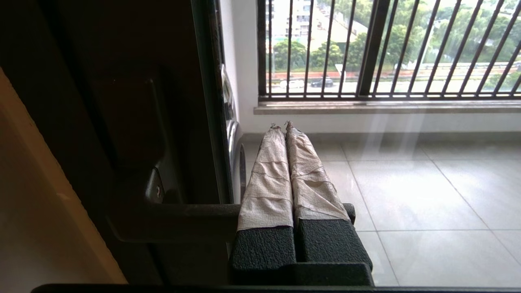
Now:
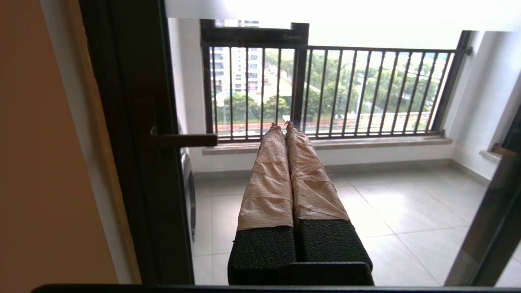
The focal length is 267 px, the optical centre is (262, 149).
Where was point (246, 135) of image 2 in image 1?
[304, 92]
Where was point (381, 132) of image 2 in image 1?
[478, 94]
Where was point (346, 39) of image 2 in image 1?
out of view
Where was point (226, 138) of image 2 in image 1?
[281, 95]
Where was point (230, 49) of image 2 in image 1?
out of view
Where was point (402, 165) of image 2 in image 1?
[501, 136]
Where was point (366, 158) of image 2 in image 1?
[452, 126]
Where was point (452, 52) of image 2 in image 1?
out of view
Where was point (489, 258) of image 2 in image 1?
out of view
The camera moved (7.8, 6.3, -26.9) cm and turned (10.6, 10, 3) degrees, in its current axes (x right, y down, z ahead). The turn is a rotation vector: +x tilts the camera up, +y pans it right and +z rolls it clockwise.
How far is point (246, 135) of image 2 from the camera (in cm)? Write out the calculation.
In image 1: (304, 92)
Lens distortion: small
Without the rotation = (304, 92) rotated by (-10.6, -10, -3) degrees = (255, 142)
Shift in x = 255 - 246 = 9 px, too small to triangulate
Estimated depth ~ 216.2 cm
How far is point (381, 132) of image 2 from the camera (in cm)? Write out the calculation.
In image 1: (478, 94)
Lens distortion: small
Without the rotation = (478, 94) rotated by (-10.6, -10, -3) degrees = (405, 139)
Shift in x = 405 - 381 = 24 px
Pixels from centre = 405 - 262 = 143 px
Depth = (focal length * move right - pixels from centre * move ahead) / shift = (267 * 7.8 - 143 * (-26.9)) / 24 = (2082.6 - (-3846.7)) / 24 = 5929.3 / 24 = 247.1 cm
